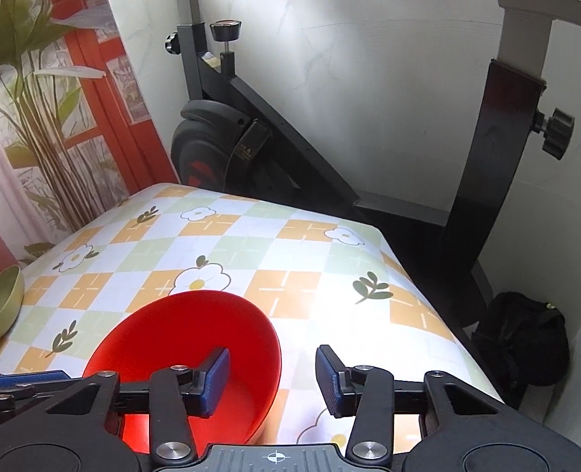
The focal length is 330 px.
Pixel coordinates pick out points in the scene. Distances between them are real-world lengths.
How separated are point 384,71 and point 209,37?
1.238 ft

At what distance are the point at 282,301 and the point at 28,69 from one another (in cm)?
62.9

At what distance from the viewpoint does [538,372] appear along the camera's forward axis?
1.687 ft

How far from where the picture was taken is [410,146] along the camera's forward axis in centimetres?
72.2

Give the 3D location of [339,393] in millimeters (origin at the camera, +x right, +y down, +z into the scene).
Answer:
(15, 46, 91)

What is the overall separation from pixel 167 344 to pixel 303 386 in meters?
0.083

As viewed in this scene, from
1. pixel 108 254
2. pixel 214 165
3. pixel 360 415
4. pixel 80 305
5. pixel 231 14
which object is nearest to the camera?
pixel 360 415

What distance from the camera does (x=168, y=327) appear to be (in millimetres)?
176

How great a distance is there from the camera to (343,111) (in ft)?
2.603

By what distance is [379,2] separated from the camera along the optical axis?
22.14 inches

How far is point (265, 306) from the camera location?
9.68 inches

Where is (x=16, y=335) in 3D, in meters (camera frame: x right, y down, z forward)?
(-0.312, 0.104, 0.275)

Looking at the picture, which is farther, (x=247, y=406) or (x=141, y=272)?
(x=141, y=272)

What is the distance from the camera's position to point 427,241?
1.626 feet

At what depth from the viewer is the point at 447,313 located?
1.641 ft

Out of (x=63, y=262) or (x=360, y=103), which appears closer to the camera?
(x=63, y=262)

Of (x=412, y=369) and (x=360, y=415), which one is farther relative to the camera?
(x=412, y=369)

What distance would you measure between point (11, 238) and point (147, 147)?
1.121ft

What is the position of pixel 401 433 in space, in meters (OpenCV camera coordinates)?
(0.060, 0.101, 0.147)

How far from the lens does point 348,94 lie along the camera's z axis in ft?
2.483

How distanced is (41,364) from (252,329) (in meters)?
0.233

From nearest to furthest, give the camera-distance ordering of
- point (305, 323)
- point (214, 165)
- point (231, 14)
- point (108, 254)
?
point (305, 323)
point (108, 254)
point (214, 165)
point (231, 14)

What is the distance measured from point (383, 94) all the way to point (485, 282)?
46.3 centimetres
